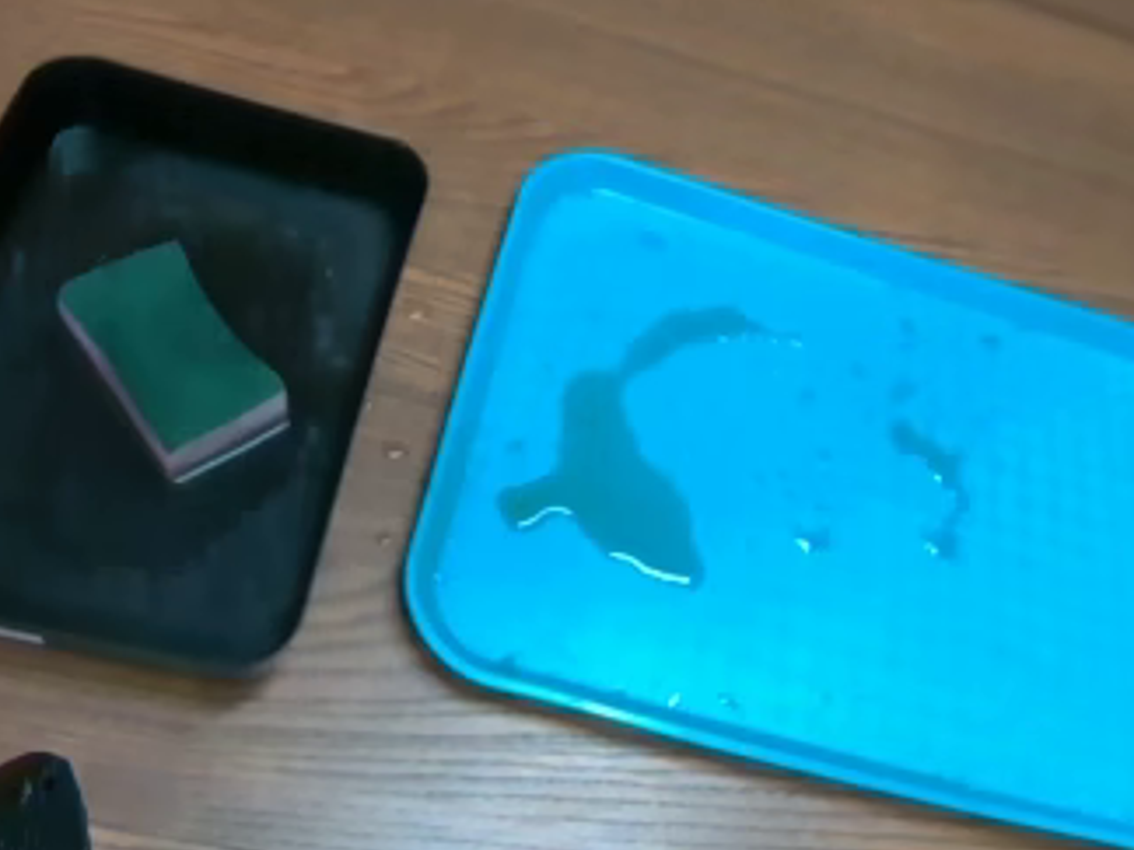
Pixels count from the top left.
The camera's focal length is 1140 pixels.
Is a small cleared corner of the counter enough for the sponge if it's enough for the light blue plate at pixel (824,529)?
yes
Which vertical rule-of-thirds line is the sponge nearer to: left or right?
left
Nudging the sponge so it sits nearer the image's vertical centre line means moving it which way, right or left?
right
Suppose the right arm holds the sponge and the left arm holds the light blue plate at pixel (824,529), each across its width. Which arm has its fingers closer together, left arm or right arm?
right arm
